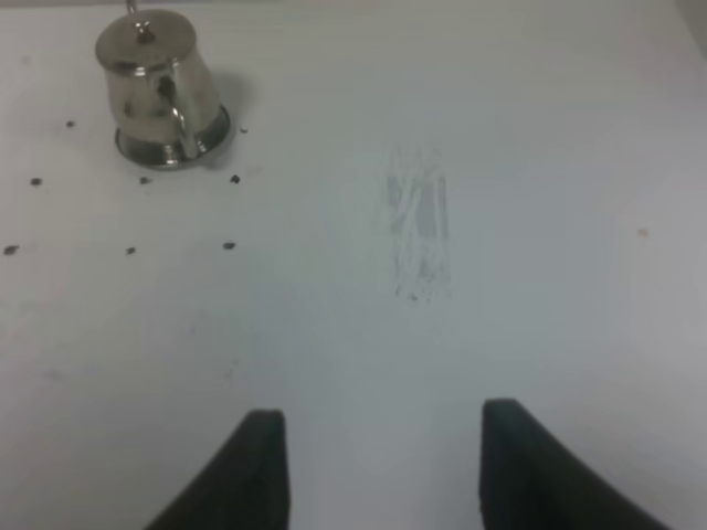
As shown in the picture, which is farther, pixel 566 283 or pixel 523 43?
pixel 523 43

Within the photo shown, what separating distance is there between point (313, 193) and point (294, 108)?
0.353 ft

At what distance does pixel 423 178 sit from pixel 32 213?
0.30 meters

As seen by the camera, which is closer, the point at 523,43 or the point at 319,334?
the point at 319,334

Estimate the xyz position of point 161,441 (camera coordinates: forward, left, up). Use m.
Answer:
(0.390, 0.110, -0.100)

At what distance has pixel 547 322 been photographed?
0.43m

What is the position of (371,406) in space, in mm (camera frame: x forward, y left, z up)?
(397, -12, -82)

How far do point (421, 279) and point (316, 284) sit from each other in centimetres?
7.2

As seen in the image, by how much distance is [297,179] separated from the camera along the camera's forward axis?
0.52m

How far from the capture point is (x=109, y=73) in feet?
1.58

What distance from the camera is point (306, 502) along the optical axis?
0.36 meters

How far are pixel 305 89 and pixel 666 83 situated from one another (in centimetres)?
31.0

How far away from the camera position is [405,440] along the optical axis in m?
0.38

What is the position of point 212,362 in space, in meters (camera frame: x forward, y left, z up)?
(0.421, 0.088, -0.059)

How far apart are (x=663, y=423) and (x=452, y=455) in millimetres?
122

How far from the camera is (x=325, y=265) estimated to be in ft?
1.53

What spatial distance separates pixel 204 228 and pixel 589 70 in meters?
0.36

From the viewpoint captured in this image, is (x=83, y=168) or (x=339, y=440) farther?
(x=83, y=168)

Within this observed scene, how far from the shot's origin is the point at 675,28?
62.0 cm

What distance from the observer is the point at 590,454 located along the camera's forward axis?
14.66 inches

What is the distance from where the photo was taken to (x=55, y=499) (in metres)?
0.37
